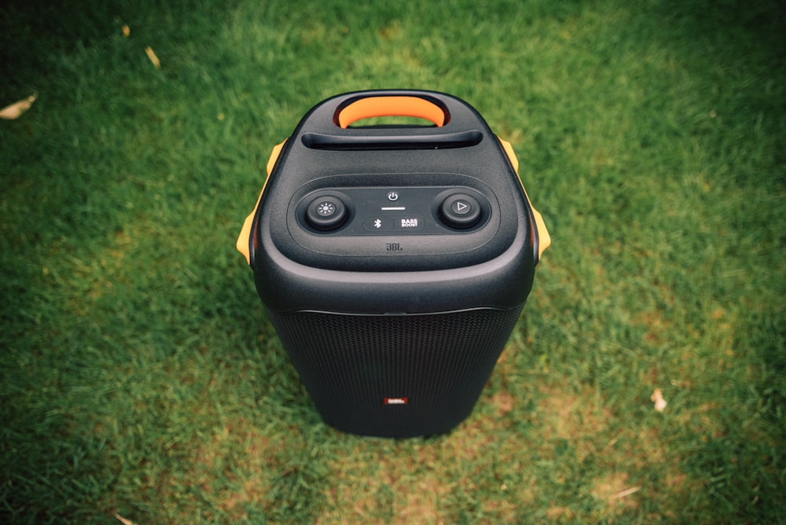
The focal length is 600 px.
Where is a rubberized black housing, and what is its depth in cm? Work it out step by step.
Pixel: (394, 260)
Edge pixels: (392, 90), (394, 435)
Size in pixels = sqrt((394 - 392)^2 + (435 - 90)^2) = 345 px
Real size: about 38.7 cm
Distance from the camera = focal length * real size / size in pixels = 600 * 38.7 / 345 = 67.3 cm
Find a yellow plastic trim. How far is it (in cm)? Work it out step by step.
Pixel: (251, 217)
Edge pixels: (240, 251), (285, 140)
Size in pixels = sqrt((285 - 240)^2 + (251 - 140)^2) = 120 px
Real size: about 13.9 cm
Distance from the camera = focal length * real size / size in pixels = 600 * 13.9 / 120 = 69.5 cm
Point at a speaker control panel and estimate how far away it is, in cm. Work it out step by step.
Pixel: (392, 211)
Edge pixels: (295, 211), (490, 210)
Size in pixels = sqrt((490 - 295)^2 + (211 - 210)^2) = 195 px
Real size: about 21.3 cm
Distance from the camera = focal length * real size / size in pixels = 600 * 21.3 / 195 = 65.5 cm
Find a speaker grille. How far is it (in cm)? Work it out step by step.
Pixel: (394, 366)
Edge pixels: (295, 366), (494, 364)
Size in pixels = sqrt((494 - 295)^2 + (366 - 364)^2) = 199 px
Real size: about 24.7 cm
Distance from the camera = focal length * real size / size in pixels = 600 * 24.7 / 199 = 74.5 cm
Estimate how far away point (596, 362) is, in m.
1.07
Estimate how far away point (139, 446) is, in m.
1.00
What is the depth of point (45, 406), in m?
1.03
